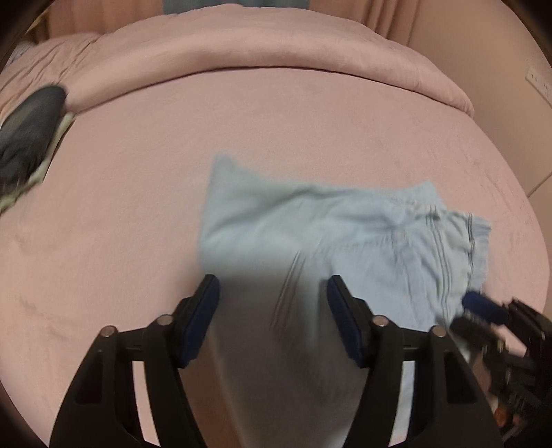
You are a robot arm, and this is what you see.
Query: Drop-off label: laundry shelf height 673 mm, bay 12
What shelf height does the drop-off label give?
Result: 673 mm
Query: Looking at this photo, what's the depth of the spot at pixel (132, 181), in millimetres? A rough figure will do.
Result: Looks like 151 millimeters.
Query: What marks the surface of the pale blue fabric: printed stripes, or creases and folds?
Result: Creases and folds
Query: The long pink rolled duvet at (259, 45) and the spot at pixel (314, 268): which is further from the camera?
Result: The long pink rolled duvet at (259, 45) lies farther out.
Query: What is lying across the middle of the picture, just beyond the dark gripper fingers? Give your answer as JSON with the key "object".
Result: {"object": "crumpled pale blue cloth item"}
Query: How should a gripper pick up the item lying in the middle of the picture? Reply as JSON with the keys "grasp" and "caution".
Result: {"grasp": "pinch a raised fold or edge and lift slowly", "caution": "avoid catching the sheet underneath"}
